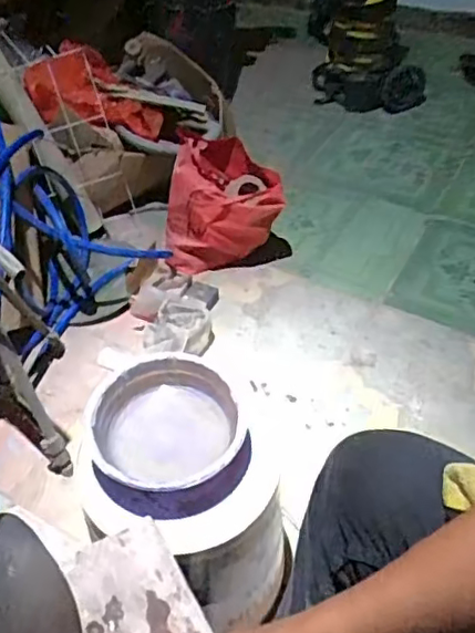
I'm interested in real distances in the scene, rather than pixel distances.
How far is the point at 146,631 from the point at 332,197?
1321 mm

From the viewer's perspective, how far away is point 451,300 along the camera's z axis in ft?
4.831

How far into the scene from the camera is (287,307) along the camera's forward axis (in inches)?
58.74

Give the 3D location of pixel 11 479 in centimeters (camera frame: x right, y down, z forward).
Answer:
(-43.2, 31.1, 123.7)

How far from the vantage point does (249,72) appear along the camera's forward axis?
8.350 feet

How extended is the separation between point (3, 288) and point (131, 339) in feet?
1.051

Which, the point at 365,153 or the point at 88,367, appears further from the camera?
the point at 365,153

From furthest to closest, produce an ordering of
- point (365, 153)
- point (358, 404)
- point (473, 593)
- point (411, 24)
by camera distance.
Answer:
point (411, 24) > point (365, 153) > point (358, 404) > point (473, 593)

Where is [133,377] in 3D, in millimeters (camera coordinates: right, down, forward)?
(-141, 83, 875)

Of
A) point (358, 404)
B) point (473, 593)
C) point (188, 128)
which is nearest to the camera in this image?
point (473, 593)

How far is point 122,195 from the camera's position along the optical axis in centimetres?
166.0

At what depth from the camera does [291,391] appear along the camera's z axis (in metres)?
1.337

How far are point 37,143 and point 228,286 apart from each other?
0.549m

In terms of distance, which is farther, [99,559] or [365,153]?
[365,153]

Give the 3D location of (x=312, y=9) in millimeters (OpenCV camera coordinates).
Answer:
(258, -1053, 2192)

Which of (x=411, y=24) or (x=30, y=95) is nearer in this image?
(x=30, y=95)

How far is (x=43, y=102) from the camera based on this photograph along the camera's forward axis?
1525mm

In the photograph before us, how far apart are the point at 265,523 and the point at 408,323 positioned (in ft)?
2.521

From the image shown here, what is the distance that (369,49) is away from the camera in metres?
2.001

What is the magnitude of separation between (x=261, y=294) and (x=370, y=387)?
0.347m

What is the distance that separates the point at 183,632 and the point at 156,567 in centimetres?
6.7

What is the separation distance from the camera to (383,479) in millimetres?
534

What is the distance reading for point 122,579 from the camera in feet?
2.163
